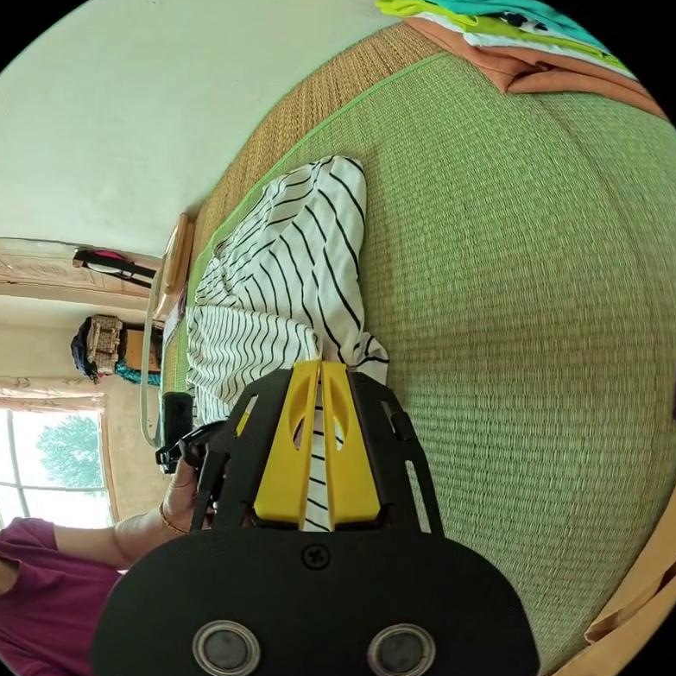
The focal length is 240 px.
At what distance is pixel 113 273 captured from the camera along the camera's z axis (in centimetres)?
104.4

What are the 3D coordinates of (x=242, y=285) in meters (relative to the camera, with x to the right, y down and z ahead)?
(-0.164, -0.095, 0.396)

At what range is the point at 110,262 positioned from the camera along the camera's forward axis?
38.70 inches

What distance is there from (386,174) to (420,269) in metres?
0.126

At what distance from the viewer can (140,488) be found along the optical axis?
85.48 inches

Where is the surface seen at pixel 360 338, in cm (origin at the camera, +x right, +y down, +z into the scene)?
(2.0, 0.0, 21.5)

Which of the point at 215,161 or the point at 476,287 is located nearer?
the point at 476,287

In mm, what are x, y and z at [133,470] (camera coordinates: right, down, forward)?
(-2778, 1726, 2189)

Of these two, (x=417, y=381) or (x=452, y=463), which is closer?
(x=452, y=463)

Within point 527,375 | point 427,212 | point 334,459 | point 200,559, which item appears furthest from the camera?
point 427,212

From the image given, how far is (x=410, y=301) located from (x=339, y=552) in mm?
184

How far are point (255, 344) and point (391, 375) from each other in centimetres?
21.3

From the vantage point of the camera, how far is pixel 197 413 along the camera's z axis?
0.523 meters

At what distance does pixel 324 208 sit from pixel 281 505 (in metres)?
0.303

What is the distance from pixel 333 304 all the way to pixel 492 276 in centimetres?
13.6

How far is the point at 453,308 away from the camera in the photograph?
17.0cm

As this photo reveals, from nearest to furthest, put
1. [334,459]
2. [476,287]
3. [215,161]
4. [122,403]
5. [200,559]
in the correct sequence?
1. [200,559]
2. [334,459]
3. [476,287]
4. [215,161]
5. [122,403]

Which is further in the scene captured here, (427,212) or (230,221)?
(230,221)

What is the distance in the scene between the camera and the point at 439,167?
18.7cm

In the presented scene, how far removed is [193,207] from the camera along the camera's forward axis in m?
0.842

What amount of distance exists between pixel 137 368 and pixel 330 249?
291.3 cm

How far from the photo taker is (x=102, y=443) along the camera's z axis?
198.9 cm

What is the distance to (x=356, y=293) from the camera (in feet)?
0.733
